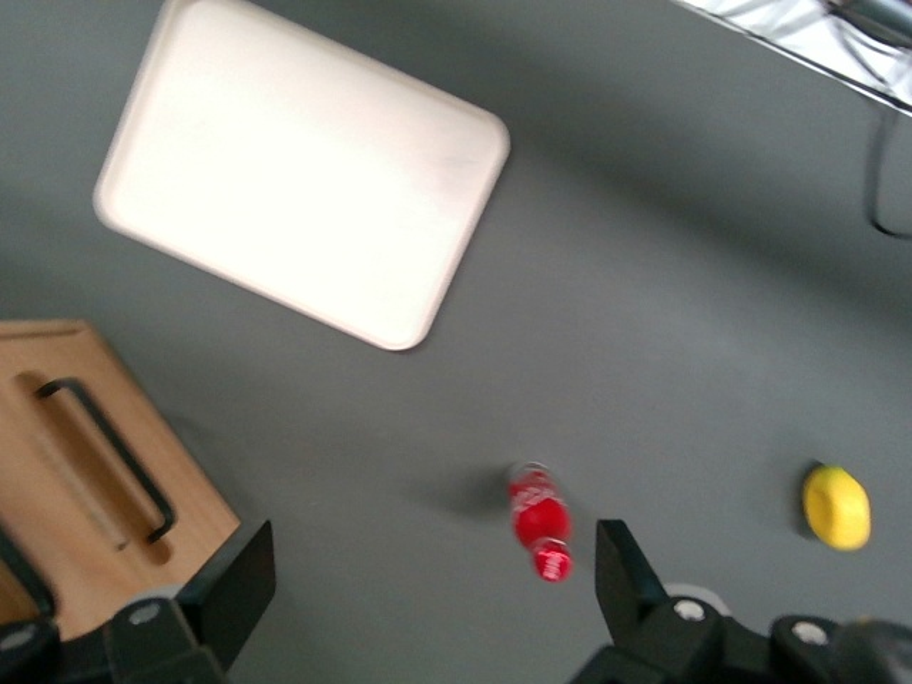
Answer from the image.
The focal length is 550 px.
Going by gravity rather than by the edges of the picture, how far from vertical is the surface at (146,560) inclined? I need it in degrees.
1
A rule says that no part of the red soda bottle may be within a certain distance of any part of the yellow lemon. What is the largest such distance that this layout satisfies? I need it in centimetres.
28
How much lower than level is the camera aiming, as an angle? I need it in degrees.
85
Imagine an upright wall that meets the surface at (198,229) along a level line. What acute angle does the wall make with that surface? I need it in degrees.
89
